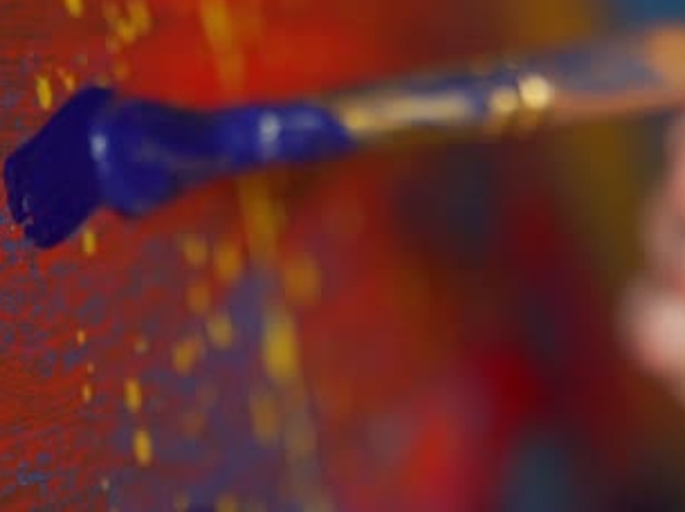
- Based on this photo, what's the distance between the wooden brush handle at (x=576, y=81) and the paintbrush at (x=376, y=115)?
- about 3.5 centimetres
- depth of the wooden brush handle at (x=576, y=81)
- about 32.0 centimetres
